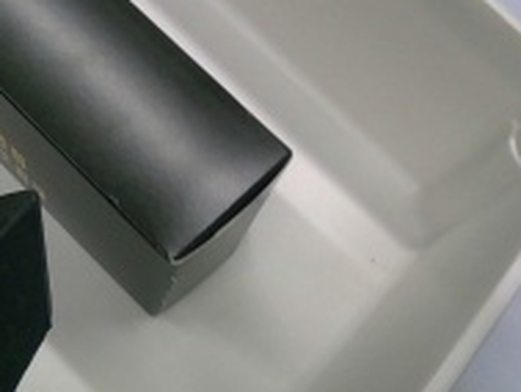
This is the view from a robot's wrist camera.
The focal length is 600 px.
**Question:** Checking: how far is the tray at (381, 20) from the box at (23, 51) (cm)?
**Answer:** 12.4

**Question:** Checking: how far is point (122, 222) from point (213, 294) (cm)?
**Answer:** 6.4

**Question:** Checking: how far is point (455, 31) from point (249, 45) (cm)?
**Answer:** 9.1

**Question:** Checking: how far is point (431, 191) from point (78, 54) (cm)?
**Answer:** 14.8

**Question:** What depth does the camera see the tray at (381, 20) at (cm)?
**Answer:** 21.5

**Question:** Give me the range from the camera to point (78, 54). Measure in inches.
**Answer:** 6.4

